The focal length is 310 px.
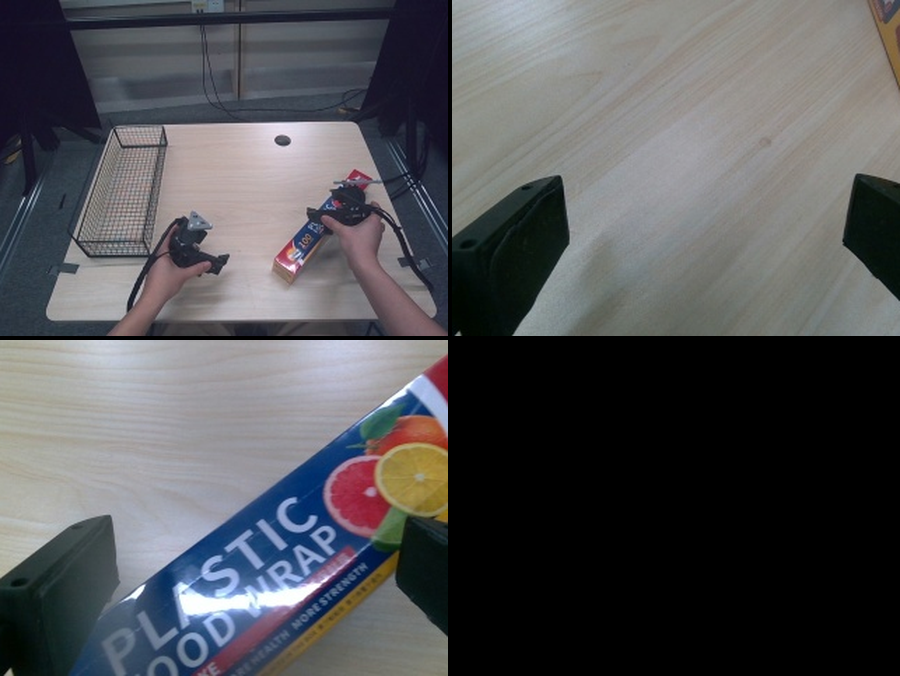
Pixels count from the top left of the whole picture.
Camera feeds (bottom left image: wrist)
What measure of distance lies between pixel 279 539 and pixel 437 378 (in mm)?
97

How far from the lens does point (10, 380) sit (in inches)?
8.86

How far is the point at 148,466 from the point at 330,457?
0.11 meters

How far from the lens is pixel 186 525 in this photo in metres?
0.17

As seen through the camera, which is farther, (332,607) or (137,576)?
(137,576)

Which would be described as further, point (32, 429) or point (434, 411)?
point (32, 429)

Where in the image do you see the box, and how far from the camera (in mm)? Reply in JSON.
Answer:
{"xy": [268, 543], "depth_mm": 107}

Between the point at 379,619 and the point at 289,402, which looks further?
the point at 289,402

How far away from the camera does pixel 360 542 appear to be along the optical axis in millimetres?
103

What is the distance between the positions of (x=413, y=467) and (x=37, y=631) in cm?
12.5

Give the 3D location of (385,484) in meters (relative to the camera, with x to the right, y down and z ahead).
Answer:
(0.059, -0.008, 0.110)

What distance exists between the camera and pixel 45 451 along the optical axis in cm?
19.8

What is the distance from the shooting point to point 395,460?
113mm

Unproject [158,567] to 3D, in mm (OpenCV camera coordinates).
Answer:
(-34, 31, 161)

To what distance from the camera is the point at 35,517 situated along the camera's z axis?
18.0 centimetres

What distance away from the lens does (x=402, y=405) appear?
4.82 inches

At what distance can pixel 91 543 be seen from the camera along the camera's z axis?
81 millimetres

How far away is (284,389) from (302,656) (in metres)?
0.16
